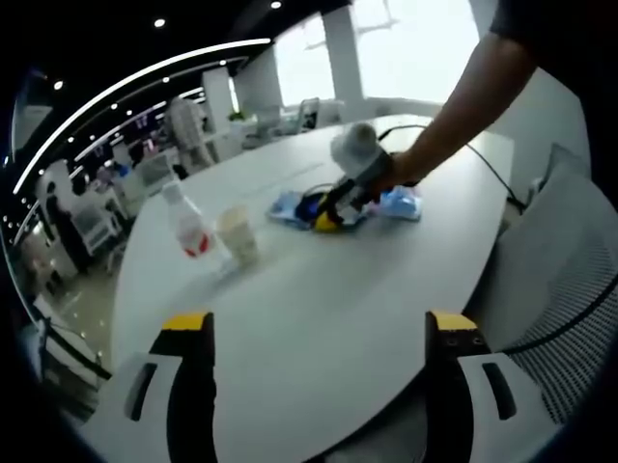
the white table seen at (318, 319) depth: 23.7cm
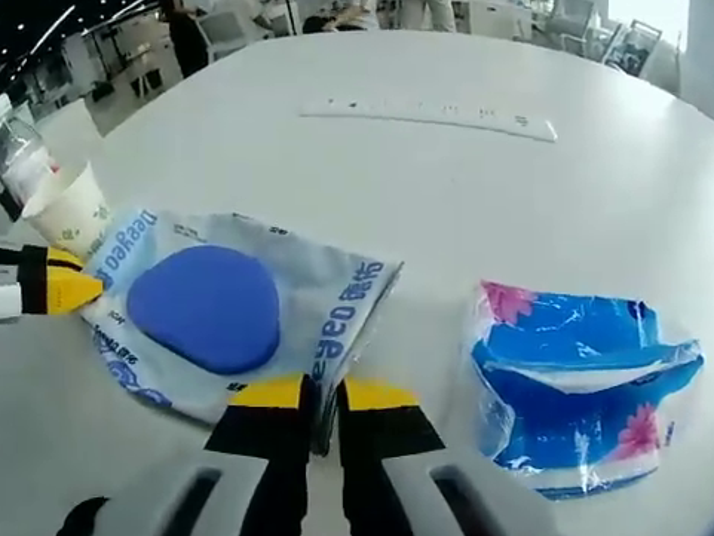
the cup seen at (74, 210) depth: 15.2cm
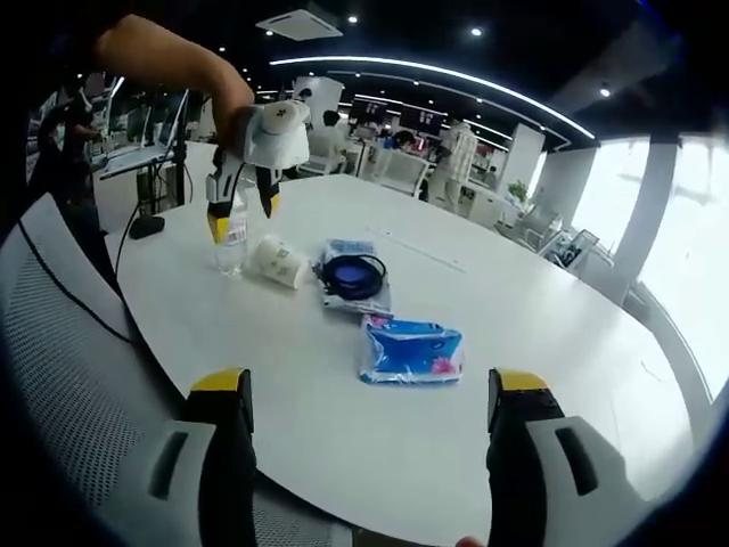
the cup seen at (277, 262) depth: 33.7cm
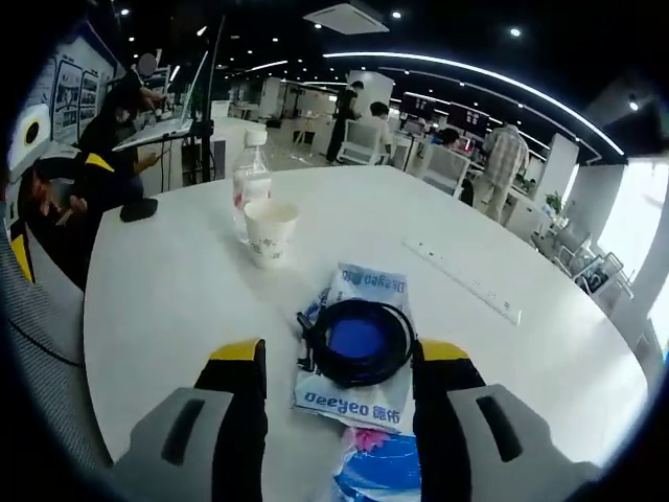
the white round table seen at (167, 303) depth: 20.7cm
